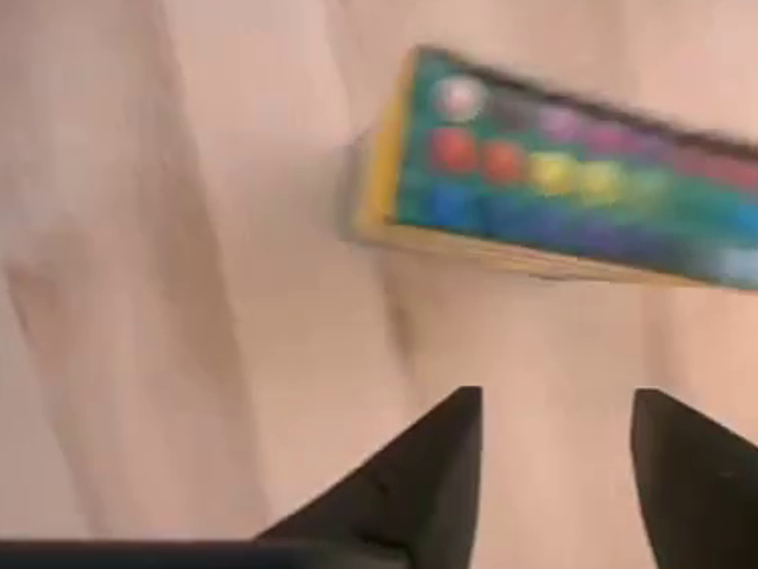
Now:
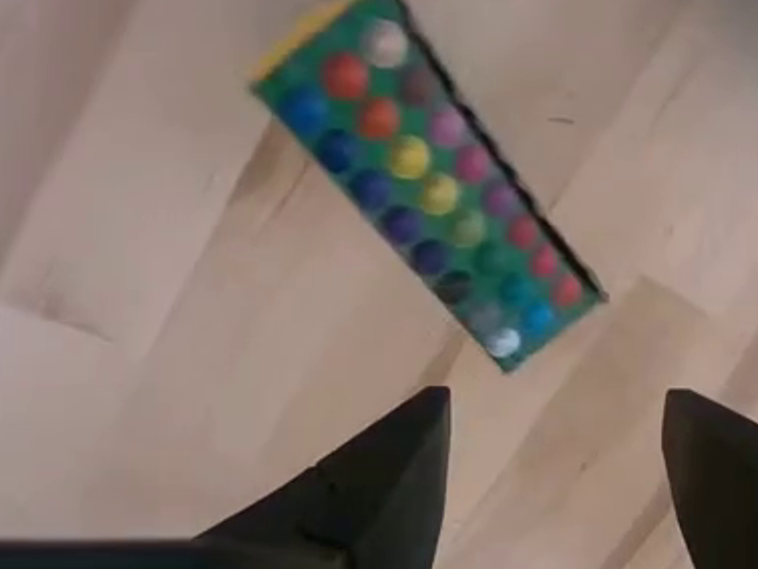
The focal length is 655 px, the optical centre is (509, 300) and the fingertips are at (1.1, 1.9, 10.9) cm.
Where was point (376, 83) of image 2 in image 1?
[478, 131]
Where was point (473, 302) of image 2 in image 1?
[703, 255]
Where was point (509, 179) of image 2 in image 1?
[634, 126]
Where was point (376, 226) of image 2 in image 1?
[570, 252]
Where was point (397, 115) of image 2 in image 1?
[512, 146]
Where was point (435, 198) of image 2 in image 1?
[598, 188]
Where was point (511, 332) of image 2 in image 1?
out of view
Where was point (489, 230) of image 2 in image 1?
[668, 179]
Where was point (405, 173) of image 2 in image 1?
[558, 188]
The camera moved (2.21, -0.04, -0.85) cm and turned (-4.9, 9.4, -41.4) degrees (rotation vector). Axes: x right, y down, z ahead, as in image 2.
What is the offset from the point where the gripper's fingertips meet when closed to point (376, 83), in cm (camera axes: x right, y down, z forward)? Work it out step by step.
Same point in image 1: (478, 131)
Lens distortion: small
With the camera's turn undone = (478, 131) rotated by (4.9, -9.4, 41.4) degrees = (520, 58)
Parallax in x = 520 - 376 = 144 px
Pixels from centre = 520 - 509 = 11 px
Depth = (focal length · move right - pixels from centre · move ahead) / parallax = (655 · 2.21 - 11 · (-0.85)) / 144 = (1447.55 - (-9.35)) / 144 = 1456.9 / 144 = 10.1 cm
Right of the camera = (x - centre x) · depth / focal length = (376 - 509) · 10.1 / 655 = -2.1 cm
Down from the camera = (y - centre y) · depth / focal length = (83 - 300) · 10.1 / 655 = -3.3 cm
Offset = (right, down, depth) - fingertips = (-2.1, -3.3, 10.1) - (1.1, 1.9, 10.9) = (-3.2, -5.2, -0.8) cm
Between the fingers? no
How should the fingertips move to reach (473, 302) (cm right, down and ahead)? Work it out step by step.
Same point in image 1: (703, 255)
Lens distortion: small
With the camera's turn undone = (703, 255) rotated by (4.9, -9.4, 41.4) degrees = (600, 304)
Parallax in x = 600 - 473 = 127 px
Pixels from centre = 600 - 509 = 91 px
Depth = (focal length · move right - pixels from centre · move ahead) / parallax = (655 · 2.21 - 91 · (-0.85)) / 127 = (1447.55 - (-77.35)) / 127 = 1524.9 / 127 = 12.0 cm
Right of the camera = (x - centre x) · depth / focal length = (473 - 509) · 12.0 / 655 = -0.7 cm
Down from the camera = (y - centre y) · depth / focal length = (302 - 300) · 12.0 / 655 = 0.0 cm
Offset = (right, down, depth) - fingertips = (-0.7, 0.0, 12.0) - (1.1, 1.9, 10.9) = (-1.8, -1.9, 1.1) cm
Between the fingers? no
